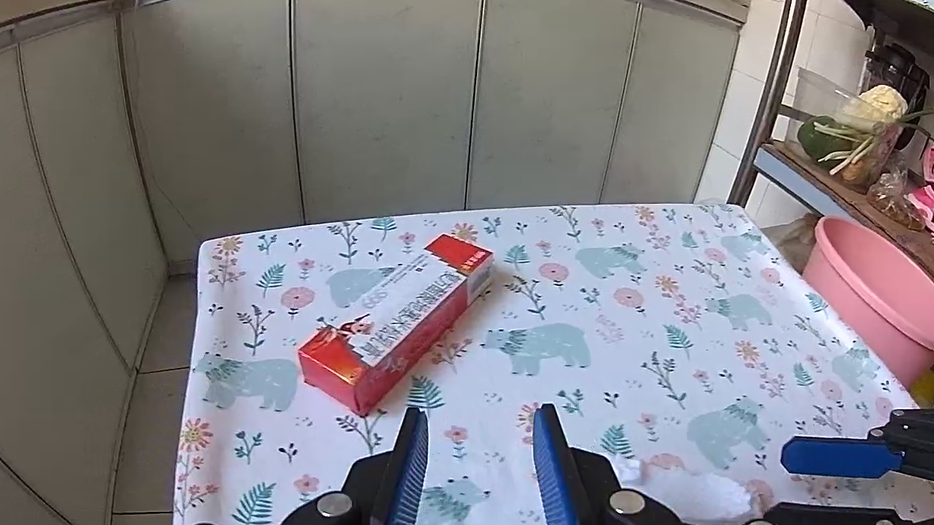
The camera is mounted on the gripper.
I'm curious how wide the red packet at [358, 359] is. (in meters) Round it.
0.04m
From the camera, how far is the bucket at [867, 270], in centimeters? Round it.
44cm or so.
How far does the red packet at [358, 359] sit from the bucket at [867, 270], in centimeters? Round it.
Close to 62cm.
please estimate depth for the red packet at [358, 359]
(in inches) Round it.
Its depth is about 8in.
